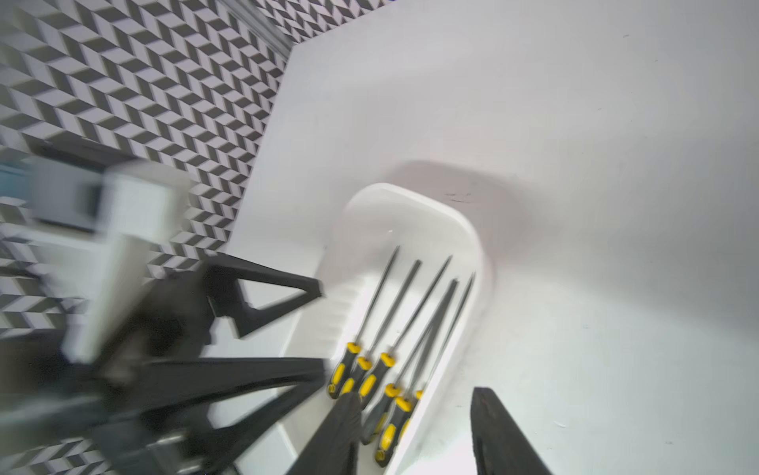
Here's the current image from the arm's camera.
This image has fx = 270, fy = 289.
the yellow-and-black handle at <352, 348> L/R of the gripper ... left
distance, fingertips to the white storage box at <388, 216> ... 218 millimeters
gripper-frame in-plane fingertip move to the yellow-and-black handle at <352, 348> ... 43 millimeters left, then 136 millimeters down
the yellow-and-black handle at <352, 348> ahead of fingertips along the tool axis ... 148 millimeters
